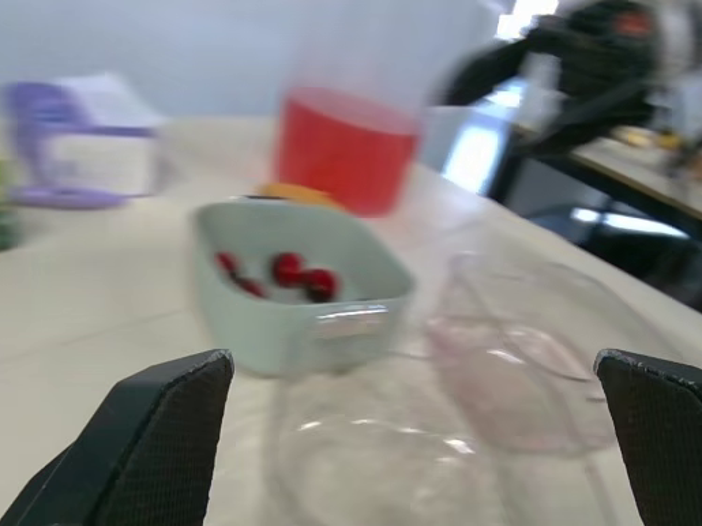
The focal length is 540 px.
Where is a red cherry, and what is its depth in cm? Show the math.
Pixel: (319, 282)
Opposite edges: (304, 286), (338, 286)
Span in the image = 338 - 304 = 34 px
Real span ~ 2.8 cm
Distance from the camera = focal length * real span / span in the image = 540 * 2.8 / 34 = 44.5 cm
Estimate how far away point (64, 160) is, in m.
0.451
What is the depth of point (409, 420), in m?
0.363
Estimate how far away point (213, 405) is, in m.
0.091
